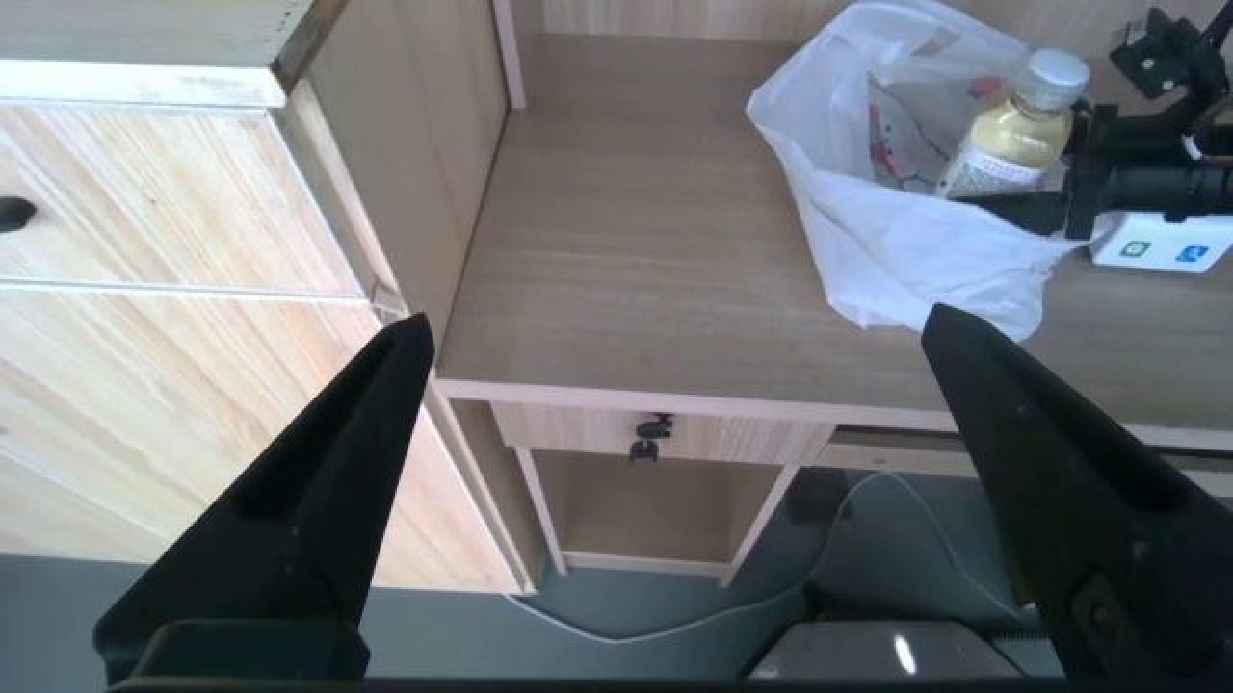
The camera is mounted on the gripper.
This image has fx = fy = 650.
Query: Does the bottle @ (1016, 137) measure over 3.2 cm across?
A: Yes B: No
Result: A
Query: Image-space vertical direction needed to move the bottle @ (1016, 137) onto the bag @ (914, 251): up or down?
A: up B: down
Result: B
